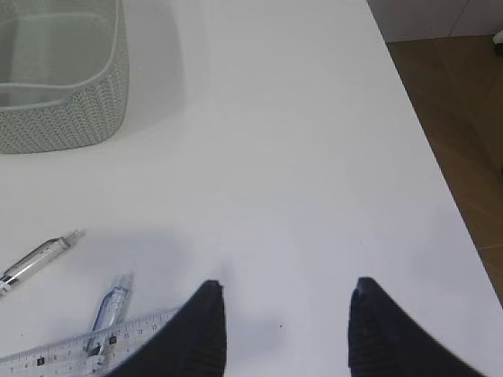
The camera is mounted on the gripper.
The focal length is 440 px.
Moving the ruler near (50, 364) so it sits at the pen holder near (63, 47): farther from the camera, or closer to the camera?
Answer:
farther
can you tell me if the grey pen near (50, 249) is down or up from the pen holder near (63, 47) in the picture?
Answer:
down
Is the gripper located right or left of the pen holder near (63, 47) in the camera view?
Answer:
right
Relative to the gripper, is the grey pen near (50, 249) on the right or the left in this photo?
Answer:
left
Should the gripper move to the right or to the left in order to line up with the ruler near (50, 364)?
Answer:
left
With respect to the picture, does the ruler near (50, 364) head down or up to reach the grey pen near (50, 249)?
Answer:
up
